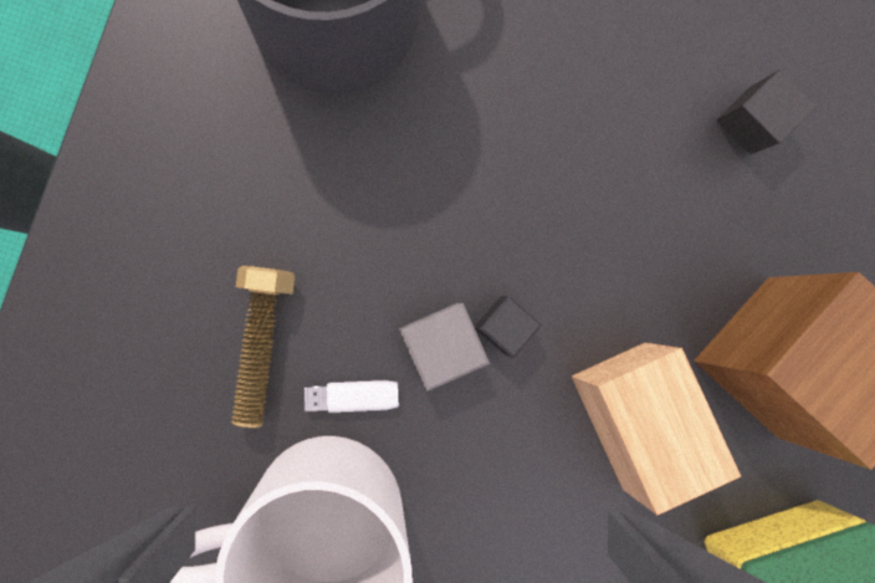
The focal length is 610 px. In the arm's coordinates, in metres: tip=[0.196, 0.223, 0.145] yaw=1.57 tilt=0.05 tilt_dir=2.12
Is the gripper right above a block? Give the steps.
Block: pixel (444, 346)
Going straight down, the gripper lands at: (384, 408)
Error right in the picture ≈ 0.029 m
Error up in the picture ≈ 0.032 m
Picture right, in the arm's axes = (cos(yaw), sin(yaw)) = (cos(1.57), sin(1.57)) = (0.001, 1.000)
Picture up, in the arm's axes = (-sin(yaw), cos(yaw)) = (-1.000, 0.001)
Move = error right · picture right + error up · picture up = 0.029 · (0.001, 1.000) + 0.032 · (-1.000, 0.001) = (-0.032, 0.029) m
New position = tip + move = (0.196, 0.223) + (-0.032, 0.029) = (0.164, 0.252) m
Distance to move = √((-0.032)² + 0.029²) = 0.043 m
Lined up (within 0.02 m)? 0.043 ≥ 0.02, so no
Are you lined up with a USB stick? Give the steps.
USB stick: pixel (352, 397)
Going straight down, the gripper lands at: (384, 408)
Error right in the picture ≈ -0.017 m
Error up in the picture ≈ 0.006 m
Picture right, in the arm's axes = (cos(yaw), sin(yaw)) = (cos(1.57), sin(1.57)) = (0.001, 1.000)
Picture up, in the arm's axes = (-sin(yaw), cos(yaw)) = (-1.000, 0.001)
Move = error right · picture right + error up · picture up = -0.017 · (0.001, 1.000) + 0.006 · (-1.000, 0.001) = (-0.006, -0.017) m
New position = tip + move = (0.196, 0.223) + (-0.006, -0.017) = (0.190, 0.206) m
Distance to move = √((-0.006)² + (-0.017)²) = 0.018 m
Lined up (within 0.02 m)? 0.018 < 0.02, so yes
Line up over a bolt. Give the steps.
Bolt: pixel (257, 341)
Going straight down, the gripper lands at: (384, 408)
Error right in the picture ≈ -0.063 m
Error up in the picture ≈ 0.035 m
Picture right, in the arm's axes = (cos(yaw), sin(yaw)) = (cos(1.57), sin(1.57)) = (0.001, 1.000)
Picture up, in the arm's axes = (-sin(yaw), cos(yaw)) = (-1.000, 0.001)
Move = error right · picture right + error up · picture up = -0.063 · (0.001, 1.000) + 0.035 · (-1.000, 0.001) = (-0.035, -0.063) m
New position = tip + move = (0.196, 0.223) + (-0.035, -0.063) = (0.161, 0.160) m
Distance to move = √((-0.035)² + (-0.063)²) = 0.072 m
Lined up already (within 0.02 m)? 0.072 ≥ 0.02, so no
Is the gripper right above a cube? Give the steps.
Cube: pixel (818, 364)
Going straight down, the gripper lands at: (384, 408)
Error right in the picture ≈ 0.184 m
Error up in the picture ≈ 0.026 m
Picture right, in the arm's axes = (cos(yaw), sin(yaw)) = (cos(1.57), sin(1.57)) = (0.001, 1.000)
Picture up, in the arm's axes = (-sin(yaw), cos(yaw)) = (-1.000, 0.001)
Move = error right · picture right + error up · picture up = 0.184 · (0.001, 1.000) + 0.026 · (-1.000, 0.001) = (-0.026, 0.184) m
New position = tip + move = (0.196, 0.223) + (-0.026, 0.184) = (0.170, 0.407) m
Distance to move = √((-0.026)² + 0.184²) = 0.186 m
Lined up (within 0.02 m)? 0.186 ≥ 0.02, so no
